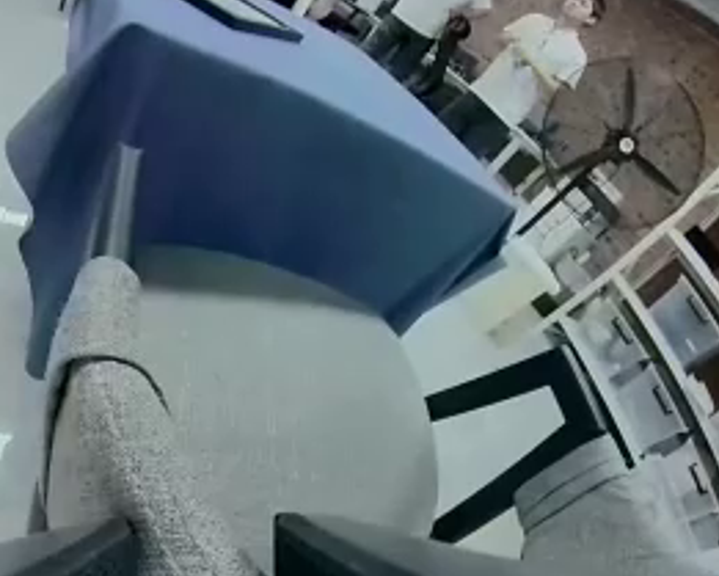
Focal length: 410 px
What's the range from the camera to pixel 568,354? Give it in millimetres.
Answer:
437 mm
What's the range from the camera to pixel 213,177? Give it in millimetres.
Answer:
377 mm
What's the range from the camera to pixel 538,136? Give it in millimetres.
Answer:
3499 mm
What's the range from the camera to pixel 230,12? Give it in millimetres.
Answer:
418 mm
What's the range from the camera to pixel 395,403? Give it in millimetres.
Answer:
504 mm
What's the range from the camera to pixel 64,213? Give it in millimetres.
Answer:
297 mm
